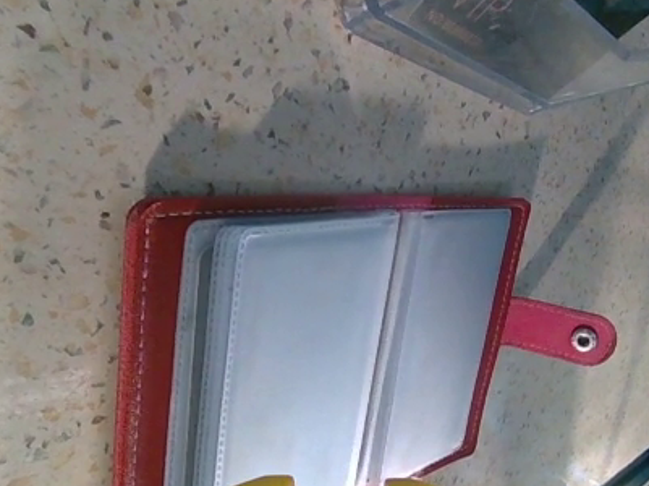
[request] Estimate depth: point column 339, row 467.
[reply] Approximately 17.7 centimetres.
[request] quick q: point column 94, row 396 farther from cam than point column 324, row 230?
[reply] Nope
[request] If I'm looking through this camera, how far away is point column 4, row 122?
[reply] I'd estimate 10.3 centimetres.
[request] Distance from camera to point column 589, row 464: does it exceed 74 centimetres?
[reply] Nope
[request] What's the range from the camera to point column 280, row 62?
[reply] About 14.1 centimetres from the camera.
